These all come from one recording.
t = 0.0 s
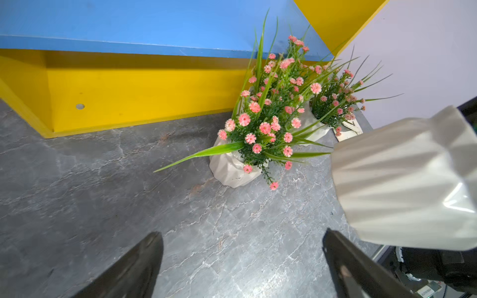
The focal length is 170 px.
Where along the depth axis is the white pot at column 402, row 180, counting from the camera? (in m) 0.11
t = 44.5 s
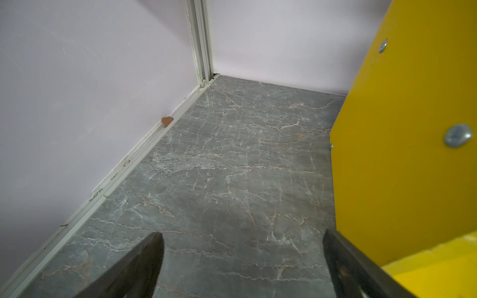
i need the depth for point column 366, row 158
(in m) 0.15
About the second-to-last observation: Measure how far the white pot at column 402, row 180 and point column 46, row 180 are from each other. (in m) 0.37
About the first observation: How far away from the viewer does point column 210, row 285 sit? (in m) 0.23
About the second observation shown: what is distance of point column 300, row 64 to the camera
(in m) 0.39
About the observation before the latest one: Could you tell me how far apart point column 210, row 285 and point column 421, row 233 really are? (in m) 0.24
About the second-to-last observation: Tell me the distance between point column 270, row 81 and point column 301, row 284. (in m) 0.30
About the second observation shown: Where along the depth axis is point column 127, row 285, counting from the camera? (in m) 0.07
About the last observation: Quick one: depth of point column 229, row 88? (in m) 0.39
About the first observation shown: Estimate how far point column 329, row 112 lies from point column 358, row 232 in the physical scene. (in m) 0.22
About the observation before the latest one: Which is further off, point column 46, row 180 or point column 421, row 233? point column 46, row 180
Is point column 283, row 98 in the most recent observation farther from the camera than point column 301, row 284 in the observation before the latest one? yes
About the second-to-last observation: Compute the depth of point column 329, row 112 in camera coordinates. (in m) 0.30
